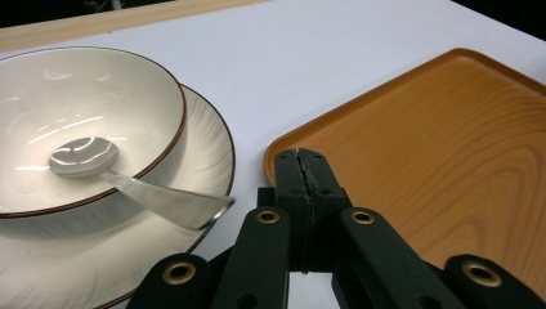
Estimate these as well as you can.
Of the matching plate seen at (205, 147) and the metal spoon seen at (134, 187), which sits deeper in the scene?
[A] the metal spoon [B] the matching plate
[B] the matching plate
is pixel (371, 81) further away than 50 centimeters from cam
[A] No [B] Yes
[A] No
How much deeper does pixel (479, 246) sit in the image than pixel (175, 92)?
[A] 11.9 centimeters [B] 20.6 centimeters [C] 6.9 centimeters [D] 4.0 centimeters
[D] 4.0 centimeters
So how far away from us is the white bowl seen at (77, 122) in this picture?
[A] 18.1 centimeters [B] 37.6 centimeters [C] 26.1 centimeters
[A] 18.1 centimeters
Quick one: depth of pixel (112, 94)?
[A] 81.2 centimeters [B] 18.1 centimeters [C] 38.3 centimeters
[B] 18.1 centimeters
